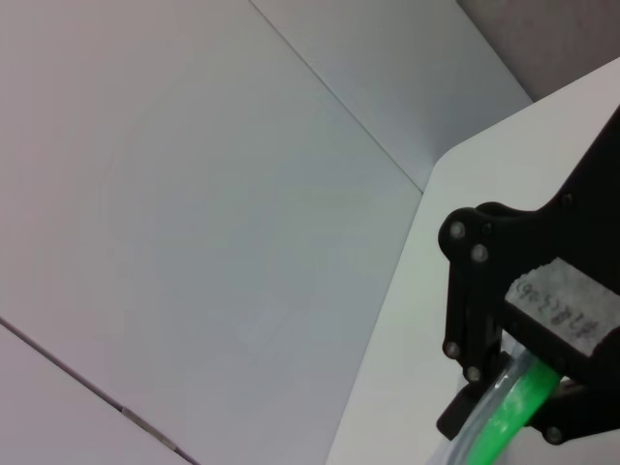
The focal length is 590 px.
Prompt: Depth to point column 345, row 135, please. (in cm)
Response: 64.2 cm.

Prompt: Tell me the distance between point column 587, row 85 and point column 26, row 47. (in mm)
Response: 472 mm.

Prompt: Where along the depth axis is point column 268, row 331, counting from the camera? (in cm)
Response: 51.7 cm.

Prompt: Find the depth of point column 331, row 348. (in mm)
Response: 554 mm.

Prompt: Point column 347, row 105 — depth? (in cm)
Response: 65.6 cm.

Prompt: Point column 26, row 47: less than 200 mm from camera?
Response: No.

